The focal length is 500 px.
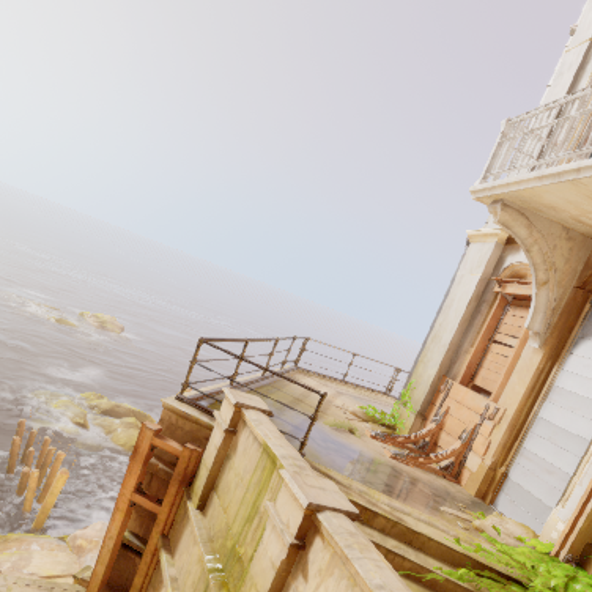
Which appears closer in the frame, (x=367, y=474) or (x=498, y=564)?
(x=498, y=564)

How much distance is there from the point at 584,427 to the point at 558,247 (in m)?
2.84

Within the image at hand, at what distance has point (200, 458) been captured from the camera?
22.6 ft

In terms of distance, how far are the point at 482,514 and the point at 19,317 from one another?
4539cm

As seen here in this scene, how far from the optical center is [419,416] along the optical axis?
35.8 feet

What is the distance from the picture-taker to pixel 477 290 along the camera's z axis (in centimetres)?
1097

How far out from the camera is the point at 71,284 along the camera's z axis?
244 ft

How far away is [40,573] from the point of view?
1138 centimetres

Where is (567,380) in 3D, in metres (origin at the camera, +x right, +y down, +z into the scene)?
(4.20, 1.39, 8.14)

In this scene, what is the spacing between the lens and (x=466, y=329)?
11.0 meters

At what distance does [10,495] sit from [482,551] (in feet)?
59.1

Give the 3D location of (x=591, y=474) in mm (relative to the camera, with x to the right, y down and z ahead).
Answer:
(3906, 2429, 6764)

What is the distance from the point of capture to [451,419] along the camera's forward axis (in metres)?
10.0

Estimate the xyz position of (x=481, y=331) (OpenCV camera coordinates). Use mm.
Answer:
(3743, 827, 10704)

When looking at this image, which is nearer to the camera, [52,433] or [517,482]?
[517,482]

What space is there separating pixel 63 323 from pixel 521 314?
140ft

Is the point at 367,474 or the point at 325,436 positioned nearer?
the point at 367,474

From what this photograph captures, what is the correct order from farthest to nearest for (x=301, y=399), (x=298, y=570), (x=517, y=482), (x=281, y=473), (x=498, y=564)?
(x=301, y=399) → (x=517, y=482) → (x=498, y=564) → (x=281, y=473) → (x=298, y=570)

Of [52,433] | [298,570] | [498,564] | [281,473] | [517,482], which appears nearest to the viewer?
[298,570]

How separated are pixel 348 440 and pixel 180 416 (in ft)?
11.3

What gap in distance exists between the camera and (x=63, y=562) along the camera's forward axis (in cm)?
1218

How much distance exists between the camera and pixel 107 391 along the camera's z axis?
33.5m

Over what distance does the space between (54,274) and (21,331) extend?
40.9 meters
